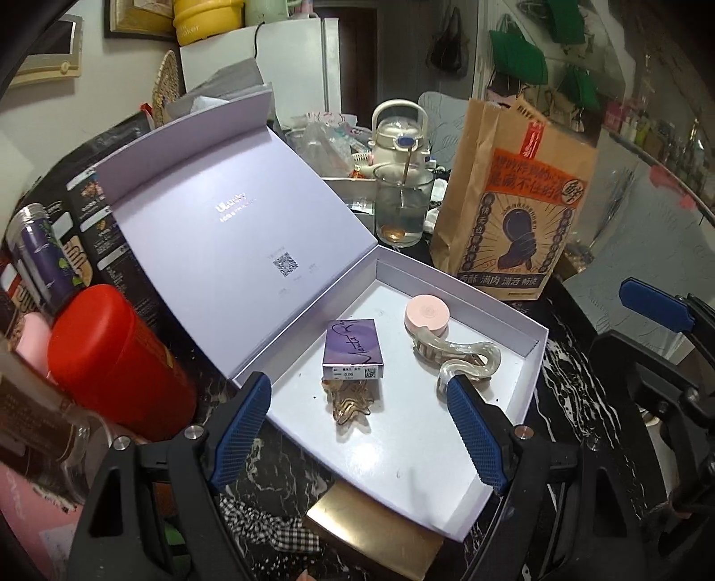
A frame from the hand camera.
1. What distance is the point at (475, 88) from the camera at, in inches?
Somewhere near 50.1 inches.
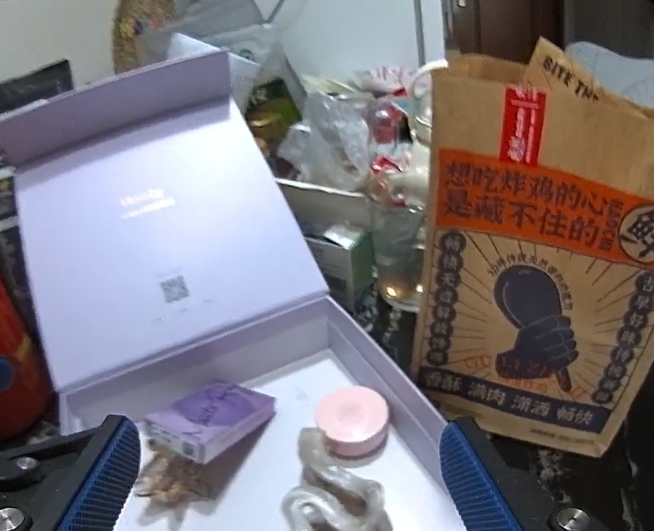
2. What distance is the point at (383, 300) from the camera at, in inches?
Somewhere near 17.7 inches.
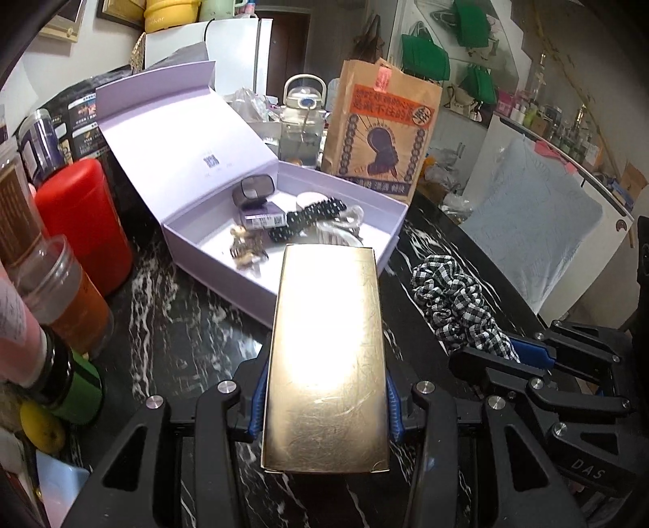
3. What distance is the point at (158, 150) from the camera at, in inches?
Somewhere near 9.7 inches.
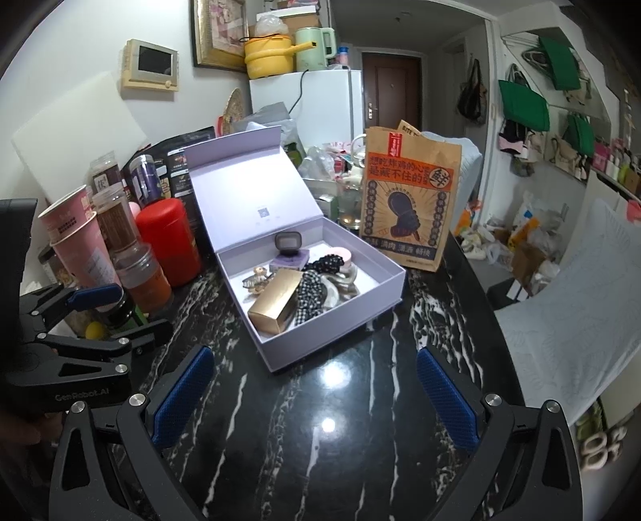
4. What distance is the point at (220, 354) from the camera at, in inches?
Somewhere near 12.2 inches.
